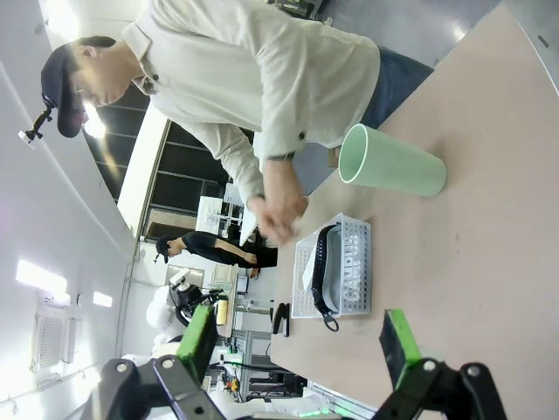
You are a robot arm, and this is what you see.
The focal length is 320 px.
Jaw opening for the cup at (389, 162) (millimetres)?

72 mm.

